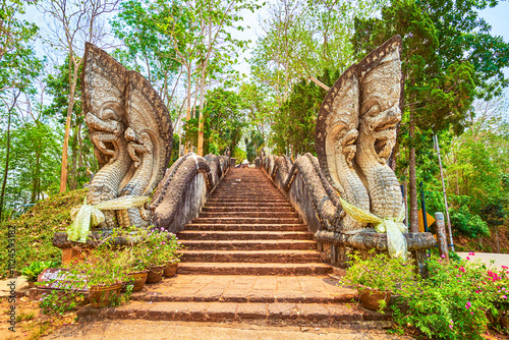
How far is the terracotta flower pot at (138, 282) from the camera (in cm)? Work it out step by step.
Endpoints: (138, 271), (138, 291)
Real size ≈ 22.5 cm
Size in pixels = 291 - 271 = 20 px
Focal length ≈ 250 px
Depth = focal length * real size / size in pixels = 250 * 22.5 / 20 = 281.2 cm
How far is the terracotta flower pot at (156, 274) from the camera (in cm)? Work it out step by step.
Endpoints: (146, 282), (164, 266)
Real size ≈ 30.6 cm
Size in pixels = sqrt((164 - 146)^2 + (282 - 266)^2) = 24 px
Depth = focal length * real size / size in pixels = 250 * 30.6 / 24 = 318.8 cm
